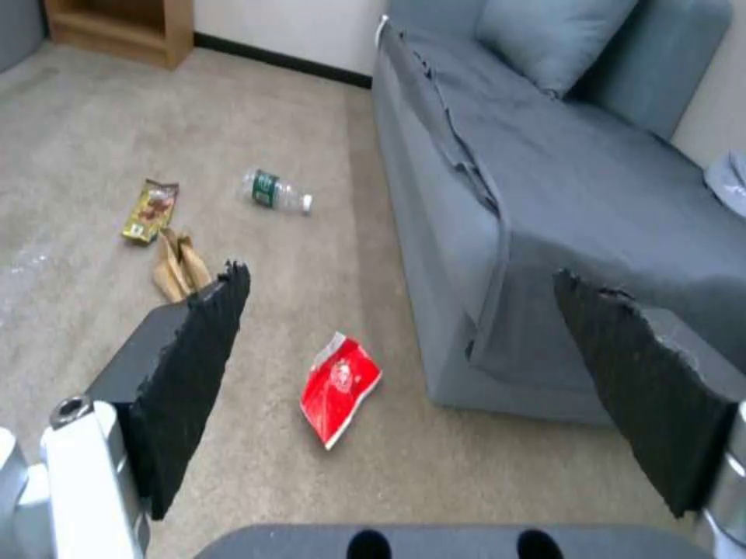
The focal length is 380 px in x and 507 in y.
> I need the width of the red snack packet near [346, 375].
approximately 95 millimeters
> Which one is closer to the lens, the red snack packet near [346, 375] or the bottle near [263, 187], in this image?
the red snack packet
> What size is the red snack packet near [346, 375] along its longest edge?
approximately 141 millimeters
